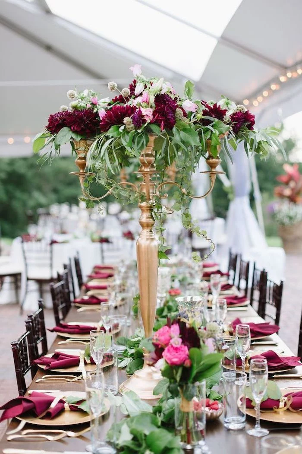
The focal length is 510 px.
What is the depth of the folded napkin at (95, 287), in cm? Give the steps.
Edge pixels: (84, 287), (107, 285)
Actual size ≈ 17.4 cm
Size in pixels = √((107 - 84)² + (287 - 285)²) = 23 px
Distance from the camera = focal length × actual size / size in pixels = 510 × 17.4 / 23 = 385.8 cm
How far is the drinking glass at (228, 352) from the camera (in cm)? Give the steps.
Edge pixels: (226, 336), (230, 370)
Actual size ≈ 10.8 cm
Size in pixels = √((230 - 226)² + (370 - 336)²) = 34 px
Distance from the camera = focal length × actual size / size in pixels = 510 × 10.8 / 34 = 162.0 cm
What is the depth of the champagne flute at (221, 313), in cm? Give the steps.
Edge pixels: (221, 298), (221, 328)
Actual size ≈ 14.2 cm
Size in pixels = 328 - 298 = 30 px
Distance from the camera = focal length × actual size / size in pixels = 510 × 14.2 / 30 = 241.4 cm
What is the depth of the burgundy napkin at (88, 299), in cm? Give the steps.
Edge pixels: (73, 300), (107, 299)
Actual size ≈ 22.1 cm
Size in pixels = √((107 - 73)² + (300 - 299)²) = 34 px
Distance from the camera = focal length × actual size / size in pixels = 510 × 22.1 / 34 = 331.5 cm
